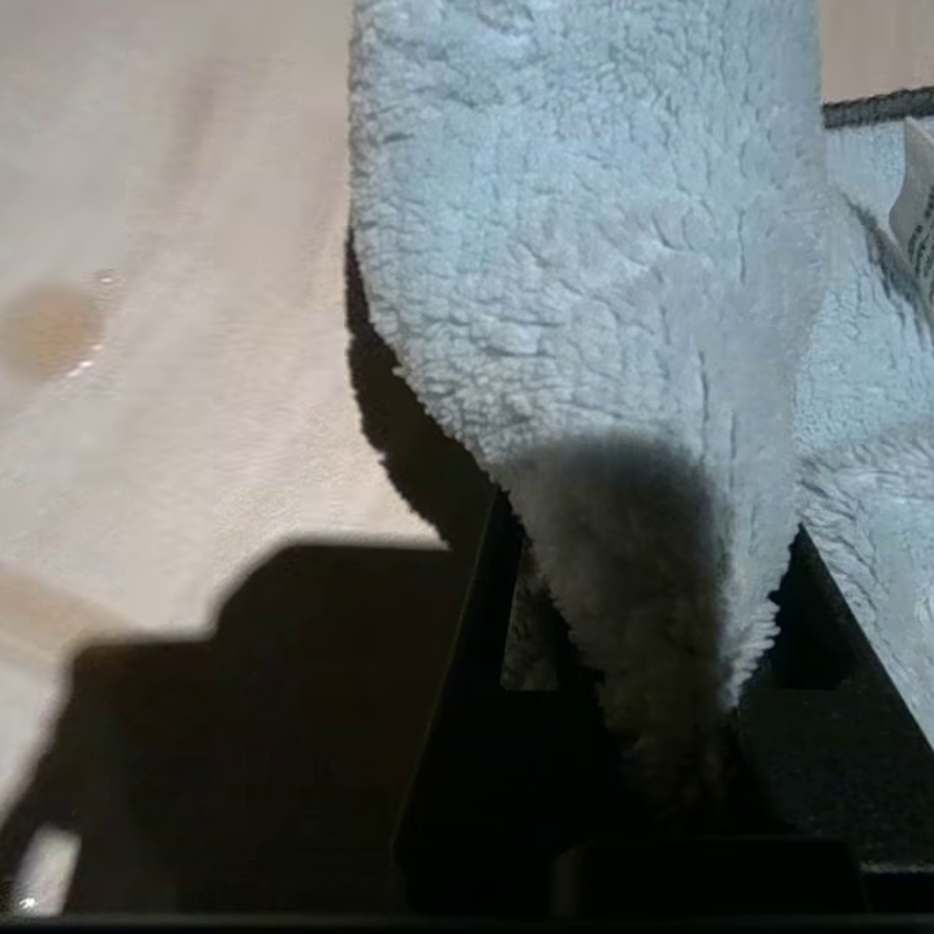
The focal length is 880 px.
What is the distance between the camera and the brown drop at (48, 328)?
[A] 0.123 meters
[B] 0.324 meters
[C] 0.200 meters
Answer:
A
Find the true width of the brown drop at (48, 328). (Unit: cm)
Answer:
1.5 centimeters
